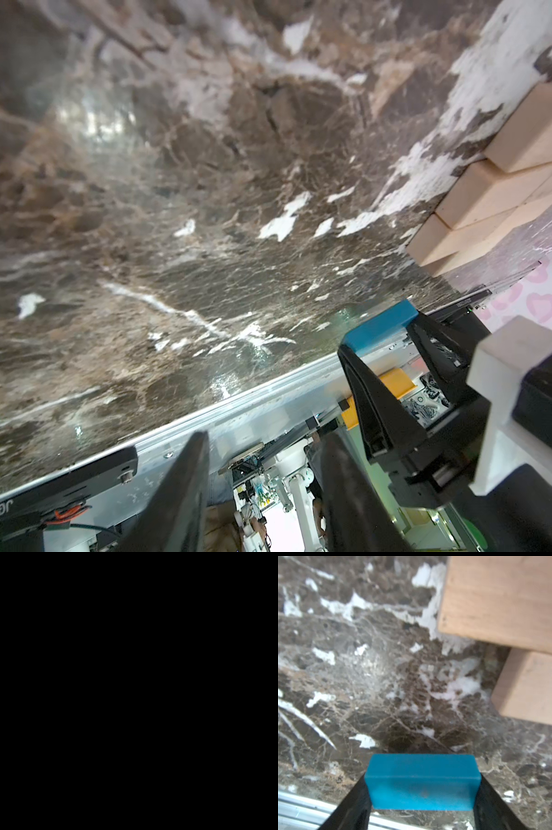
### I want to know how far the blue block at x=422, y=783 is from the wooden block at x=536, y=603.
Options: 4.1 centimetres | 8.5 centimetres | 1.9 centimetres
8.5 centimetres

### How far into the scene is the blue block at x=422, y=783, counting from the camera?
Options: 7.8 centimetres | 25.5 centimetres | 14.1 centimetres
7.8 centimetres

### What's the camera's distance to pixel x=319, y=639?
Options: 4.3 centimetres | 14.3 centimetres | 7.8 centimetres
7.8 centimetres

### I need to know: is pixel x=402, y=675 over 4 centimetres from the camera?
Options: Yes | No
Yes

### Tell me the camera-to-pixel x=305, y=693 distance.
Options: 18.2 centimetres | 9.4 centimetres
9.4 centimetres

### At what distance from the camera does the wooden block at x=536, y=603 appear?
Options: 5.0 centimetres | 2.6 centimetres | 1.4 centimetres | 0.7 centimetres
5.0 centimetres

